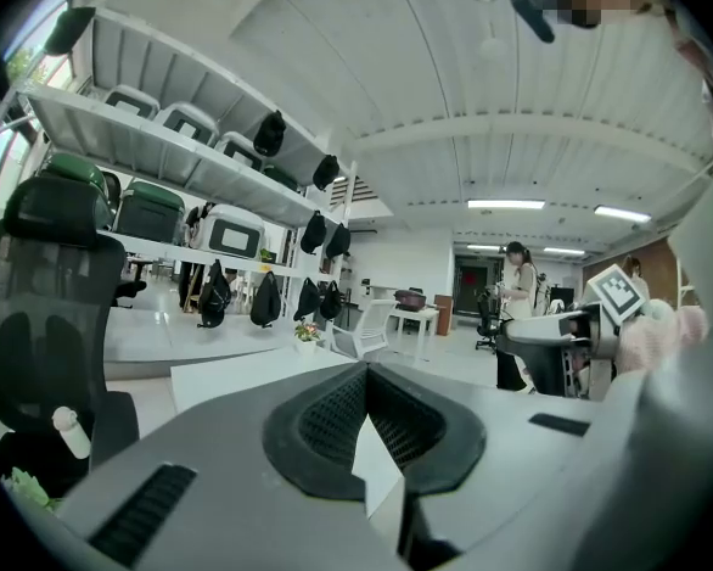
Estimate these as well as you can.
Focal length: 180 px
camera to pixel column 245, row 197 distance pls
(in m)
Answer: 1.011 m
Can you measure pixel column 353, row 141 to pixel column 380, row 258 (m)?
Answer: 3.142 m
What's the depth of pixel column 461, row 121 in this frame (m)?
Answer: 1.347 m
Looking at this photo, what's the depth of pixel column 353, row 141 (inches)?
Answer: 79.5 in
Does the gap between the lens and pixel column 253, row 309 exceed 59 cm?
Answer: yes
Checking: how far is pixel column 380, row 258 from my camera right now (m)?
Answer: 4.857 m
